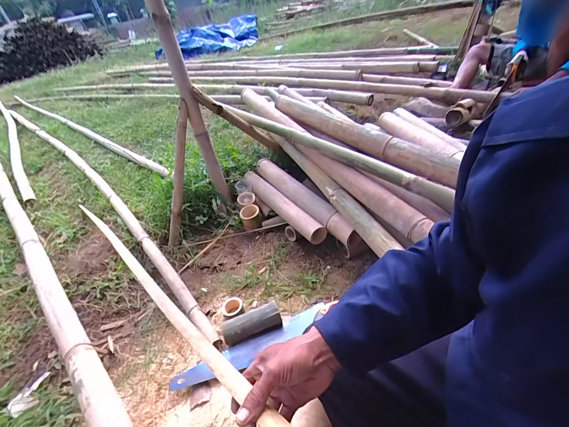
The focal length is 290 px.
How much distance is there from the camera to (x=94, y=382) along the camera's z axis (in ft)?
1.934

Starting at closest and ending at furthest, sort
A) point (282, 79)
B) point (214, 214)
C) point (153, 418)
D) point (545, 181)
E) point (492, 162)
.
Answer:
point (545, 181) → point (492, 162) → point (153, 418) → point (214, 214) → point (282, 79)

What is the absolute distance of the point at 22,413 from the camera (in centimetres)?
74.0

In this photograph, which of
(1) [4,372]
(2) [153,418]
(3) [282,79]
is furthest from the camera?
(3) [282,79]

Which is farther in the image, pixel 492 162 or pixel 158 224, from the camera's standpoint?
pixel 158 224

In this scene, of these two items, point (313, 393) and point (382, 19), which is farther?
point (382, 19)

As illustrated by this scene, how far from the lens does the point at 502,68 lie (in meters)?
1.548

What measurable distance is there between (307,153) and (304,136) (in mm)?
62

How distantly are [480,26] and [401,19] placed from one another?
0.862 meters

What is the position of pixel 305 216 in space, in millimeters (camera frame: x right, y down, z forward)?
(74, 9, 1028)

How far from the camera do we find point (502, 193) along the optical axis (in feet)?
0.663

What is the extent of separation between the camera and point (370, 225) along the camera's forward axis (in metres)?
0.832

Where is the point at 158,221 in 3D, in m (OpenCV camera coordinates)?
(-0.524, 0.033, 1.221)

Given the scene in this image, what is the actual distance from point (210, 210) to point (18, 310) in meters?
0.731

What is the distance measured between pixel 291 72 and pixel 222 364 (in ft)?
7.913

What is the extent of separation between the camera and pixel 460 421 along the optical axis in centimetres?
37.9

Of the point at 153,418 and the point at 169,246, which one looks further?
the point at 169,246

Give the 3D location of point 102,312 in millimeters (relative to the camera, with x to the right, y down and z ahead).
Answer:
(-611, 331, 987)

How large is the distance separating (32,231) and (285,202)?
3.604 feet

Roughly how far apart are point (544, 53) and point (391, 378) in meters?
1.751

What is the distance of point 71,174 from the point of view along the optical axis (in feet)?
5.516

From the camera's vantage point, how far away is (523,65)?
4.564 feet

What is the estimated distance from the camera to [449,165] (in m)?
0.750
